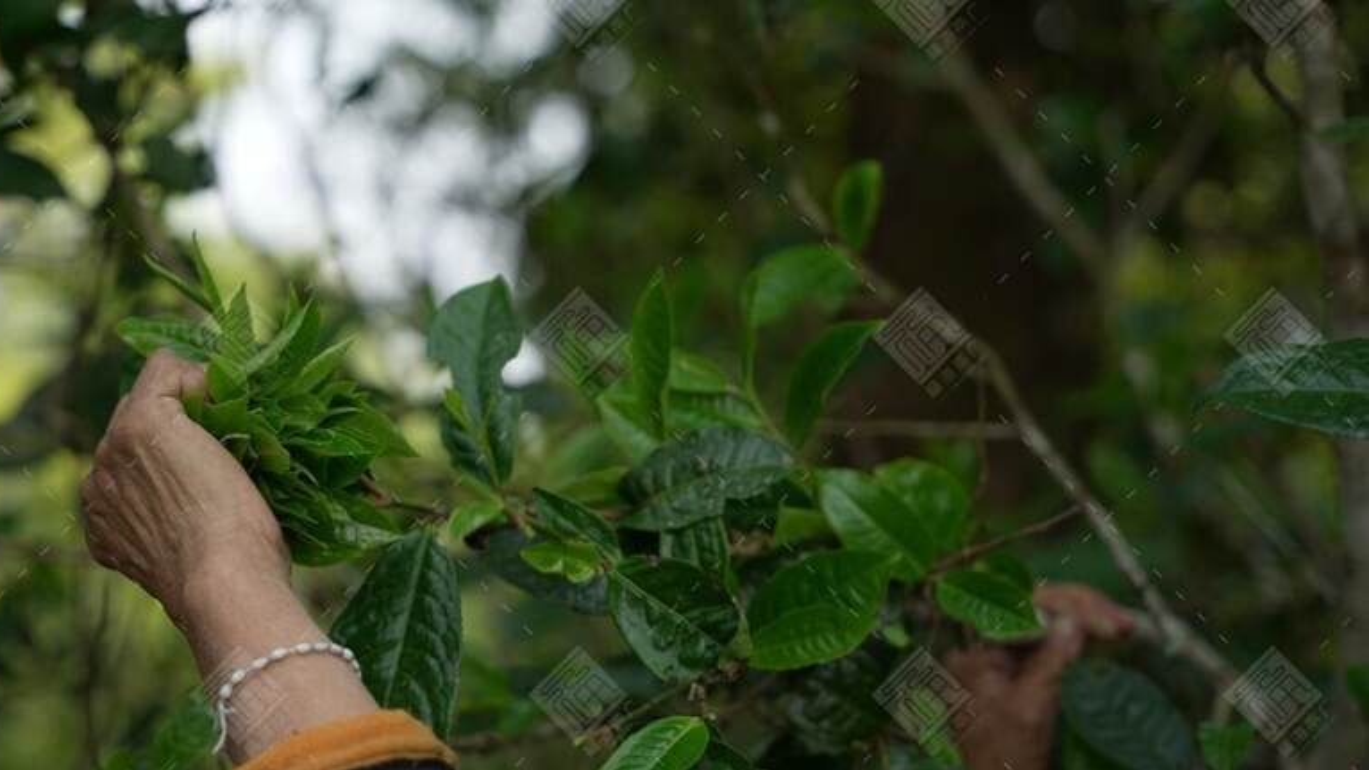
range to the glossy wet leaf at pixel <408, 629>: 105 cm
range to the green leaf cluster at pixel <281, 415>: 103 cm
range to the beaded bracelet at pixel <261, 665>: 96 cm
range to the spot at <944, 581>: 119 cm
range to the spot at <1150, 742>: 127 cm
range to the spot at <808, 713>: 119 cm
